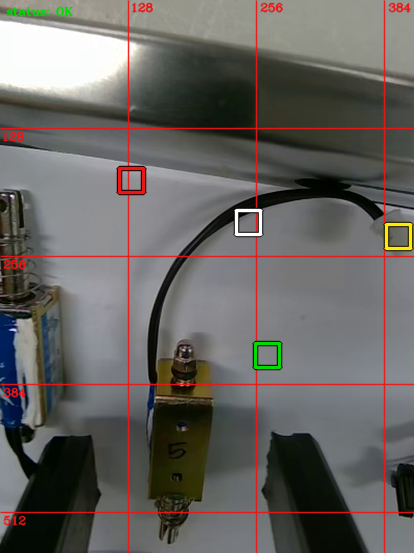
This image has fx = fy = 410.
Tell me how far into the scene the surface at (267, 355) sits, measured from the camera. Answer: 10.4 centimeters
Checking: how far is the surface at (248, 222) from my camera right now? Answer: 9.1 centimeters
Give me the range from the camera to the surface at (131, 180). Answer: 8.5 centimeters
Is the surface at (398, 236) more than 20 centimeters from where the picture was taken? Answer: Nope
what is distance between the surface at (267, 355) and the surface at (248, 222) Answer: 3.5 centimeters
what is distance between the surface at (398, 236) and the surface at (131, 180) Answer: 6.2 centimeters
